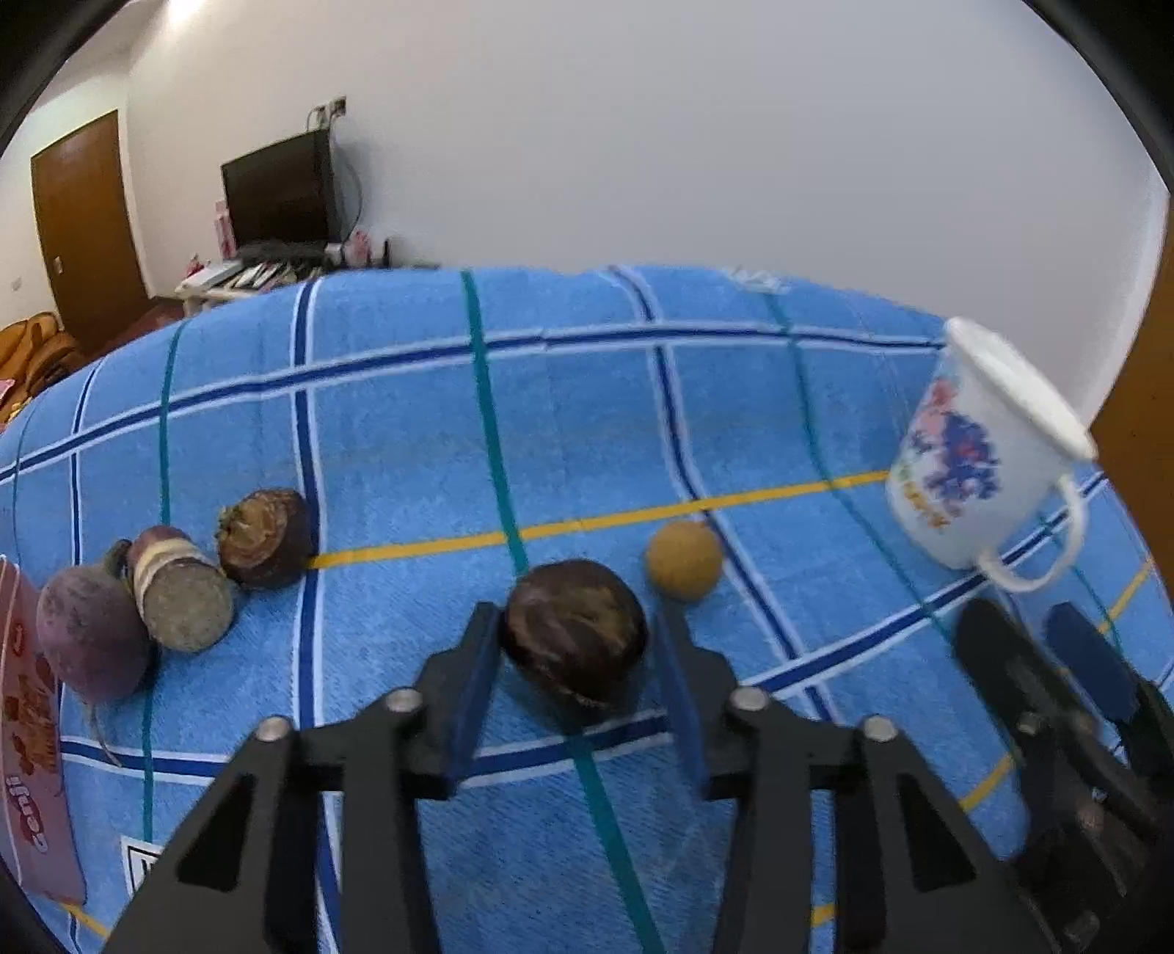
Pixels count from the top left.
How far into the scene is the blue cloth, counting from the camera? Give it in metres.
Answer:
0.184
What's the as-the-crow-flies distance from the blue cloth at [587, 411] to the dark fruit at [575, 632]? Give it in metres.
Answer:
0.105
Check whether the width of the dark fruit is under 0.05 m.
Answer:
yes
